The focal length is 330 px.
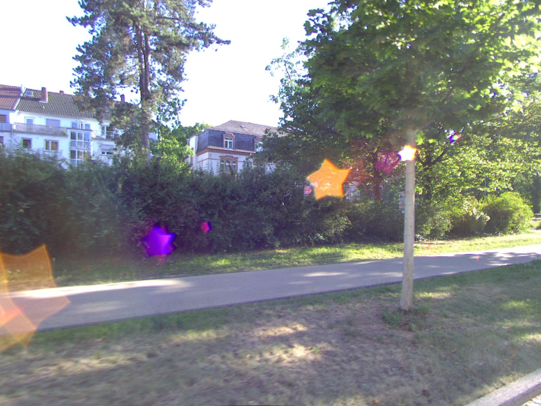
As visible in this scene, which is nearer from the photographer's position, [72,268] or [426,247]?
[72,268]

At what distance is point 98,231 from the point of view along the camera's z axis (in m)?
6.72

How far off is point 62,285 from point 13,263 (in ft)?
2.96

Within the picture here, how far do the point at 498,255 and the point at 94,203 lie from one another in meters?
12.0

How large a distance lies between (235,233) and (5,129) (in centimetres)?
4533

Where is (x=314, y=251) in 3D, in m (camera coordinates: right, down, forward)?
(1.36, 1.45, 10.43)

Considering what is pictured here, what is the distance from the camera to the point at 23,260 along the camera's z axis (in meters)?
6.10

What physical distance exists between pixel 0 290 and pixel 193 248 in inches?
151

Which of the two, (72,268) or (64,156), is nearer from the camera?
(72,268)

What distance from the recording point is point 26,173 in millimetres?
6927

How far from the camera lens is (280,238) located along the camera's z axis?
10.0 meters

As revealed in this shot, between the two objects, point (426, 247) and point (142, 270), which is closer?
point (142, 270)

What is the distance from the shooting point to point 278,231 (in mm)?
9442

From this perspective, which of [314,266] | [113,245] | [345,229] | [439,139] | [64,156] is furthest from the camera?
[64,156]

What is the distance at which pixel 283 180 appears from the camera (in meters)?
9.28

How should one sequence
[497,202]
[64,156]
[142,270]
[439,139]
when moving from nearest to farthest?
[439,139] < [142,270] < [497,202] < [64,156]

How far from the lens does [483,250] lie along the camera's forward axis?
12203 millimetres

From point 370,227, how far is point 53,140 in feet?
143

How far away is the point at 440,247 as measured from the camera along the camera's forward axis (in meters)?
12.7

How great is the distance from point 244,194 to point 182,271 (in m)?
3.08

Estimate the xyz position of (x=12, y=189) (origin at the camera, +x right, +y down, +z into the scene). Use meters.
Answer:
(-5.23, -0.27, 6.54)

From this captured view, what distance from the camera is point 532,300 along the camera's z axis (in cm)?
621

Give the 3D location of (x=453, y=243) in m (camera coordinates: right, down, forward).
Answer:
(7.46, 1.59, 13.89)
